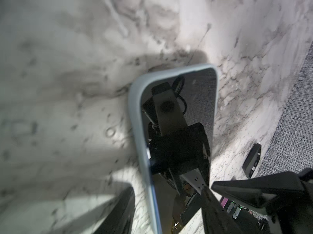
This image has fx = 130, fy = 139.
fingertips to the light blue phone case located at column 135, row 113 (mm; use signs: + is right and down and forward) = (-15, -59, 4)
